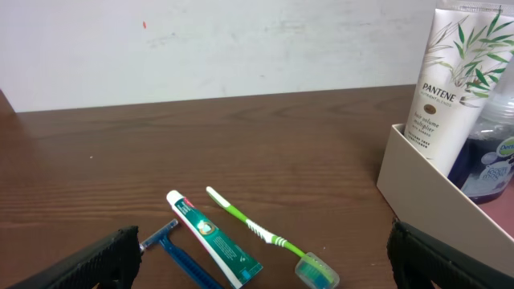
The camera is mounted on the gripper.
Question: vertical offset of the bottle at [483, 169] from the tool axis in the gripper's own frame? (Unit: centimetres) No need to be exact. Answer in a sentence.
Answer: The gripper's vertical error to the bottle at [483, 169], expressed in its own frame, is 7 cm down.

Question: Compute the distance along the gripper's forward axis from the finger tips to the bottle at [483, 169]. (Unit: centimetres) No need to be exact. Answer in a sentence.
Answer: Projected onto the approach axis, the distance from the fingertips to the bottle at [483, 169] comes to 16 cm.

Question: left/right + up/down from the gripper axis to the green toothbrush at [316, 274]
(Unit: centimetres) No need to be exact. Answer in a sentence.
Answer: Aligning the claw with the green toothbrush at [316, 274] in the end effector's frame takes 5 cm to the right and 14 cm down.

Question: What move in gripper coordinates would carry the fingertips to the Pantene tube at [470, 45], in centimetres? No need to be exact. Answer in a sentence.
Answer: In the end effector's own frame, reaching the Pantene tube at [470, 45] takes a move of 16 cm to the right, 5 cm up and 14 cm forward.

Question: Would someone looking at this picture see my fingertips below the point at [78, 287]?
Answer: No.

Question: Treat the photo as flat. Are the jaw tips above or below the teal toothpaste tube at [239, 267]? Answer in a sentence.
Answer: In the photo, the jaw tips are above the teal toothpaste tube at [239, 267].

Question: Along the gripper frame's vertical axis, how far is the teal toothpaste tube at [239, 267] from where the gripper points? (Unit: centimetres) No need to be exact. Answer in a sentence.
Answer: The up/down move of the end effector in its own frame that lines it up with the teal toothpaste tube at [239, 267] is 14 cm down.

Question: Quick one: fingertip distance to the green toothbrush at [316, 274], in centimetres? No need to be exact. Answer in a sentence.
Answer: The separation between the fingertips and the green toothbrush at [316, 274] measures 17 cm.

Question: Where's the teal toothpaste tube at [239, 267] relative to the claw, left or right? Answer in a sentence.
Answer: Relative to my fingers, the teal toothpaste tube at [239, 267] is on my left.

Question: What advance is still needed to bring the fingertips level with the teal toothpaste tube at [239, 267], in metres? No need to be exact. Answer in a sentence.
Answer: The approach depth from the fingertips to the teal toothpaste tube at [239, 267] is about 0.10 m.

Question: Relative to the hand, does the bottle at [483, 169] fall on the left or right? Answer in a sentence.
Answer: The side of the gripper that the bottle at [483, 169] is on is the right.

